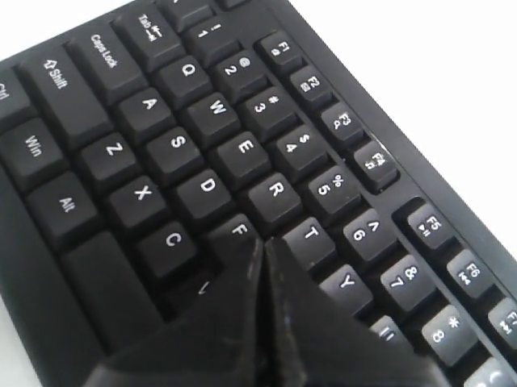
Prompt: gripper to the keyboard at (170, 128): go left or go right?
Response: Left

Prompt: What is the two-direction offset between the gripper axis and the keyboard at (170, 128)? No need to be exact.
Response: 3 cm left, 4 cm up

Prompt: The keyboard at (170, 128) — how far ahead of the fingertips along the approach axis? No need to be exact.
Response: Approximately 4 cm

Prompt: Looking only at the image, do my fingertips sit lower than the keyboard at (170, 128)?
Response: Yes

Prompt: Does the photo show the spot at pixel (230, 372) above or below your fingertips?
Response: Below

